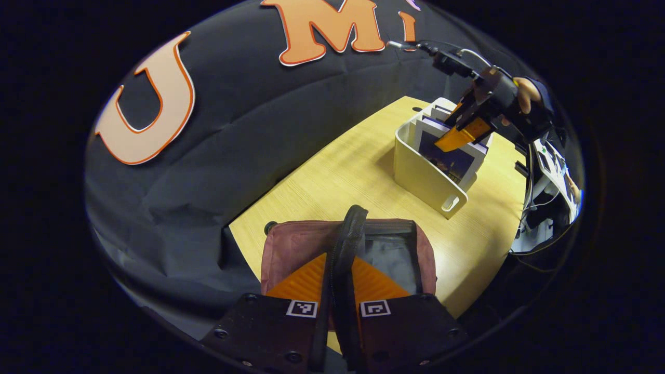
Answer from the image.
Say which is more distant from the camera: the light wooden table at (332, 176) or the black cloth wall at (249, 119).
the light wooden table

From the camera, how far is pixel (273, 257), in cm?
37.4 centimetres

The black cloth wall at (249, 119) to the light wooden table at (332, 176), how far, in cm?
35.4 centimetres

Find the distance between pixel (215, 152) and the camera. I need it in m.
0.344 metres

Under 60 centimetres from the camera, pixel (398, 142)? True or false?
true

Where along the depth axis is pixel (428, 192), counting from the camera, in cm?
41.3 centimetres

